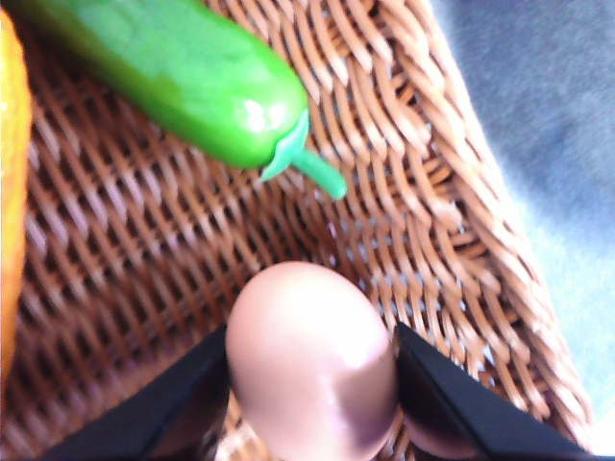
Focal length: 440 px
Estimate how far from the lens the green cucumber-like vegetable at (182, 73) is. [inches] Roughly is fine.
~4 in.

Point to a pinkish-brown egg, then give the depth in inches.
(313, 361), 4 in

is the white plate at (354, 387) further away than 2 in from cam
I don't see a white plate.

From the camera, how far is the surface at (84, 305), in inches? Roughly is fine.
~5 in.

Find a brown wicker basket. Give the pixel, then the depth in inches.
(461, 239), 5 in

